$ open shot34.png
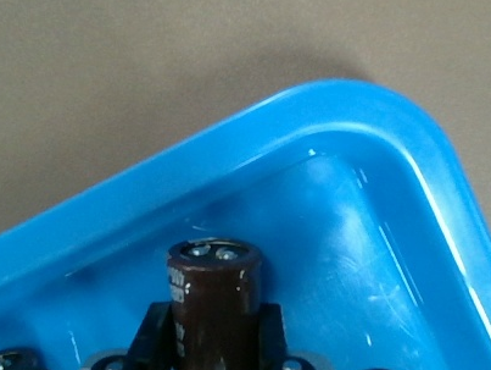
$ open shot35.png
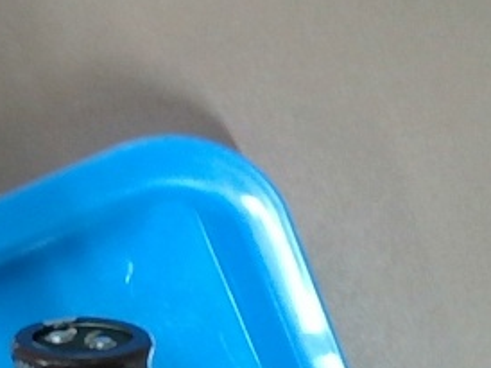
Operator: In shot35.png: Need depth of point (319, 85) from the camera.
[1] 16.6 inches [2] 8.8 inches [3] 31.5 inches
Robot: 2
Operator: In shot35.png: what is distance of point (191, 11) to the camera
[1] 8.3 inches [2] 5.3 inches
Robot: 1
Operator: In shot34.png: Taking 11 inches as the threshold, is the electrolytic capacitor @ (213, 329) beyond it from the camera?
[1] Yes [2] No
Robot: 2
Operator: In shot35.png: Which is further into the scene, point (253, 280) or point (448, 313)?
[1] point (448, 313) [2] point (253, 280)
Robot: 1
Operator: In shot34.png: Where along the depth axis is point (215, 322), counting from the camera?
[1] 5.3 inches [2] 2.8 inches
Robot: 1
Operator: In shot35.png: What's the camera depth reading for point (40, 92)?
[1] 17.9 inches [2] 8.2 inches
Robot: 2
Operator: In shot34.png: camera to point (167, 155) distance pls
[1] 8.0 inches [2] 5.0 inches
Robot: 2
